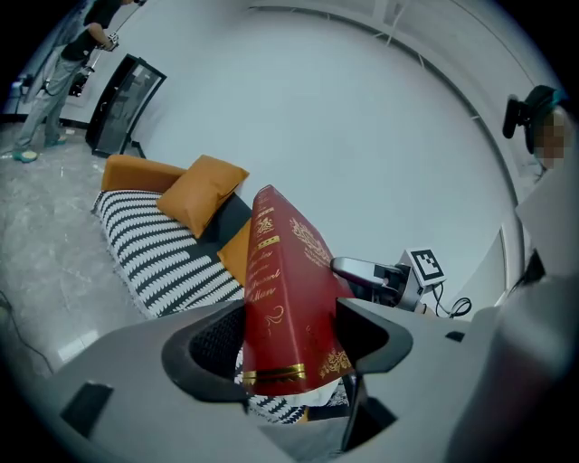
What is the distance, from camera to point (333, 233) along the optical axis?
0.831 m

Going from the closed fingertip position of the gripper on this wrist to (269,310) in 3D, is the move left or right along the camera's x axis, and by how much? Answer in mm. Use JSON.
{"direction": "left", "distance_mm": 24}

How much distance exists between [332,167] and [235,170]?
605 millimetres

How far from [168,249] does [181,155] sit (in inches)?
39.05

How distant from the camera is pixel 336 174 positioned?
0.774 m

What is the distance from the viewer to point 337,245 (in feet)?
2.747

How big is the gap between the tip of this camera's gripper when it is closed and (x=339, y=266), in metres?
0.095

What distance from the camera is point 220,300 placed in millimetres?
547

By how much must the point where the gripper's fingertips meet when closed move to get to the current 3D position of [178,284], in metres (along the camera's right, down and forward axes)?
(-0.465, 0.157, 0.335)

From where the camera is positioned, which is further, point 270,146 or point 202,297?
point 270,146

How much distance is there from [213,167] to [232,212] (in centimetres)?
30.4

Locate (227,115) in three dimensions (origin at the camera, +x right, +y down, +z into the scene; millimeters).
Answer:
(-501, -933, 826)

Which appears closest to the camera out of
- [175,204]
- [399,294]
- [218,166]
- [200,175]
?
[399,294]

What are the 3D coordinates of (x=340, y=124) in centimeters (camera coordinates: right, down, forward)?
(32.0, -70.1, 71.6)

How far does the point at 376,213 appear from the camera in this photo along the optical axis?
0.766m

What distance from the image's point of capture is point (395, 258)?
781mm

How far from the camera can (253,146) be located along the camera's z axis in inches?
32.76

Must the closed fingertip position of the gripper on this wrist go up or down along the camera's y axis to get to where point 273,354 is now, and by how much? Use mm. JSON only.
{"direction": "down", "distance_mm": 24}

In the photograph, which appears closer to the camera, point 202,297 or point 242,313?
point 242,313

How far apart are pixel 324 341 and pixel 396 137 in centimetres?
113.5

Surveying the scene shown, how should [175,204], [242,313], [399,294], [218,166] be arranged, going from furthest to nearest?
[218,166], [175,204], [399,294], [242,313]

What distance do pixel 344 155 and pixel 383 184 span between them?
0.302m

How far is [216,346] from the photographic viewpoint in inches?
2.54

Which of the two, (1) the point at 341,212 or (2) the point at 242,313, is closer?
(2) the point at 242,313

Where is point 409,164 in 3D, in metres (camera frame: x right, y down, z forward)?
(0.777, -0.452, 0.673)

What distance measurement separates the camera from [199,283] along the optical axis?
20.84 inches

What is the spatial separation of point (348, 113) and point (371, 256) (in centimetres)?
96.2
